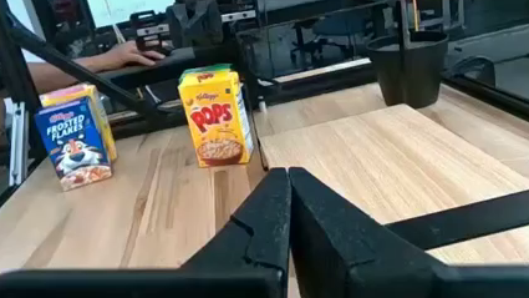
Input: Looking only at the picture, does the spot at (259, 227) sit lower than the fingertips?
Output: yes
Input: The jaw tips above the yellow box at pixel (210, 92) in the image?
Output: no
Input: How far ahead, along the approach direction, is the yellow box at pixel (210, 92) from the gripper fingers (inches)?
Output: 16.0 in
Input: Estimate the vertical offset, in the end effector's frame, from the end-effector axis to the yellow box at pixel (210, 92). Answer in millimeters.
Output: down 103 mm
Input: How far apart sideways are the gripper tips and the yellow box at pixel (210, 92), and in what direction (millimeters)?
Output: left 71 mm
